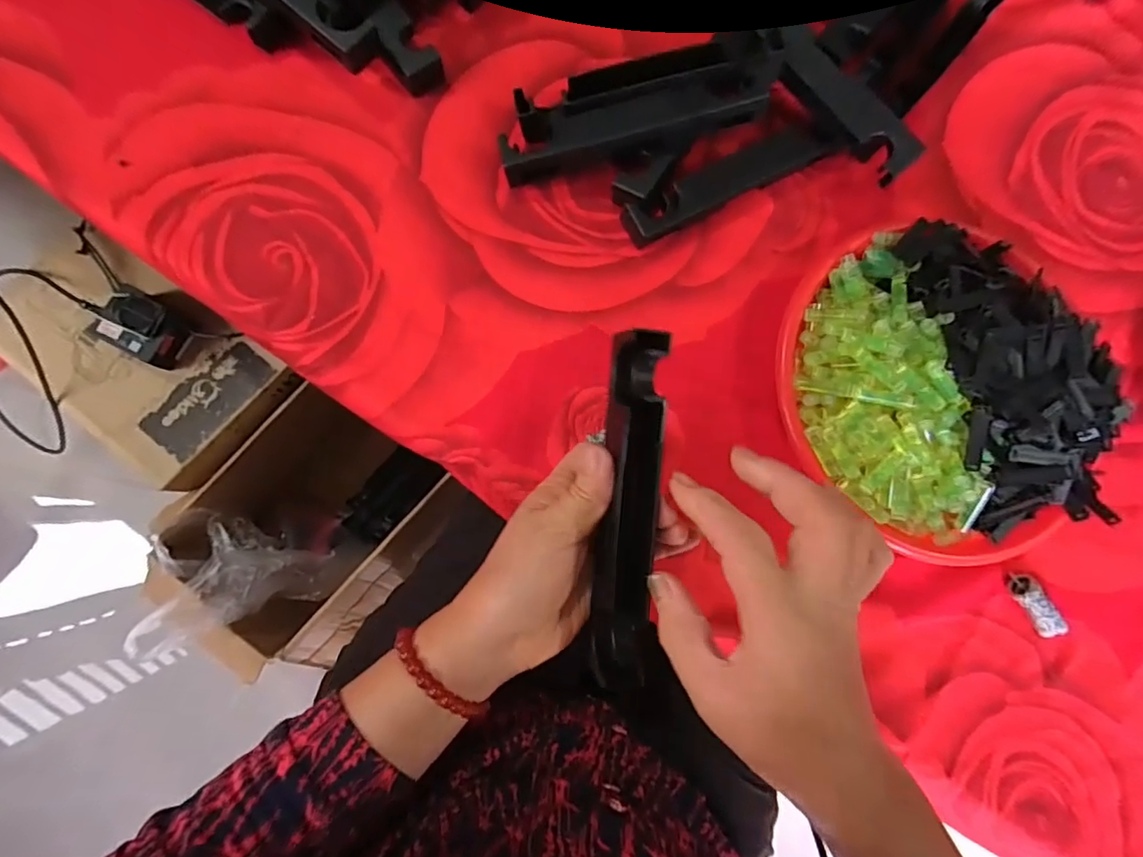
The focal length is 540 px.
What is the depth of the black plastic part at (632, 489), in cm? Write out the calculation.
Edge pixels: (639, 330), (614, 692)
Physical size ≈ 20.6 cm
Size in pixels = √((639 − 614)² + (692 − 330)²) = 363 px
Distance = focal length × physical size / size in pixels = 540 × 20.6 / 363 = 30.6 cm
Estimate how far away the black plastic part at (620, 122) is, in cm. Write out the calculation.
Edge pixels: (499, 144), (775, 76)
Physical size ≈ 21.5 cm
Size in pixels = √((775 − 499)² + (144 − 76)²) = 284 px
Distance = focal length × physical size / size in pixels = 540 × 21.5 / 284 = 40.9 cm
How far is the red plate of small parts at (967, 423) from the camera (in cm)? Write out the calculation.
Edge pixels: (779, 405), (1130, 405)
Physical size ≈ 25.6 cm
Size in pixels = 1130 − 779 = 351 px
Distance = focal length × physical size / size in pixels = 540 × 25.6 / 351 = 39.4 cm
